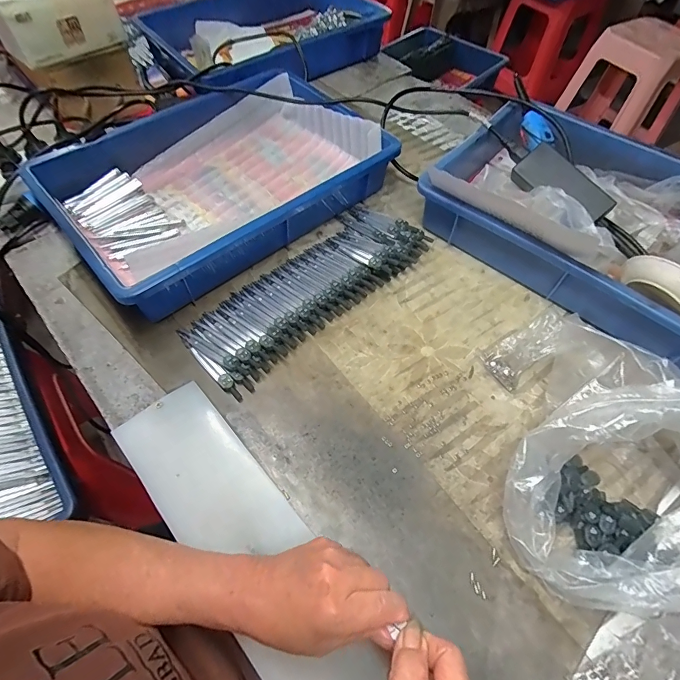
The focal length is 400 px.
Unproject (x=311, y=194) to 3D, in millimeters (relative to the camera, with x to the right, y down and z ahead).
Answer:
(-36, -182, 494)

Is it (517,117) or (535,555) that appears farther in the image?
(517,117)

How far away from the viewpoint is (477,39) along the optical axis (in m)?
1.673

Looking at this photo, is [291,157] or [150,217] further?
[291,157]

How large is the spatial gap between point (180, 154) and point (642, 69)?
4.706ft

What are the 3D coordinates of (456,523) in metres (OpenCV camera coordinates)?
(0.111, 0.175, 0.376)

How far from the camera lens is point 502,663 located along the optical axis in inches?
12.59

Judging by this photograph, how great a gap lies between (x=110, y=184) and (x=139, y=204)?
4.5 cm

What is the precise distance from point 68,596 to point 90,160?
1.670ft

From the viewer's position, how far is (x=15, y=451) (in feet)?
1.624

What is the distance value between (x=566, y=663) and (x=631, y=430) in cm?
19.8

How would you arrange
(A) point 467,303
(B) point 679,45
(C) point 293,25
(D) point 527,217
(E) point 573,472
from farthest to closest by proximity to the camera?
(B) point 679,45
(C) point 293,25
(A) point 467,303
(D) point 527,217
(E) point 573,472

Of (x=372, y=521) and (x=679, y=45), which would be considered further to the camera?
(x=679, y=45)

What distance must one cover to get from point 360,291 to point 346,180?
15.1cm

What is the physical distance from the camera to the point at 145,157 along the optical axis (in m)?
0.578

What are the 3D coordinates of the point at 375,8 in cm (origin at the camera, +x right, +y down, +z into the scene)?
(6.7, -62.0, 74.2)

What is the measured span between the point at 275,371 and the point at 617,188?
49.4 centimetres

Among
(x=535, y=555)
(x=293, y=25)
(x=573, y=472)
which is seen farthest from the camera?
(x=293, y=25)

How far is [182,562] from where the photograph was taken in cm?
29.3

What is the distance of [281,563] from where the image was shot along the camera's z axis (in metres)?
0.290

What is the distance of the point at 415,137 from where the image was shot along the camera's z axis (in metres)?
0.678

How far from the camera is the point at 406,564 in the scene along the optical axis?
0.355 m

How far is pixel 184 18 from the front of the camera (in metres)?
0.743
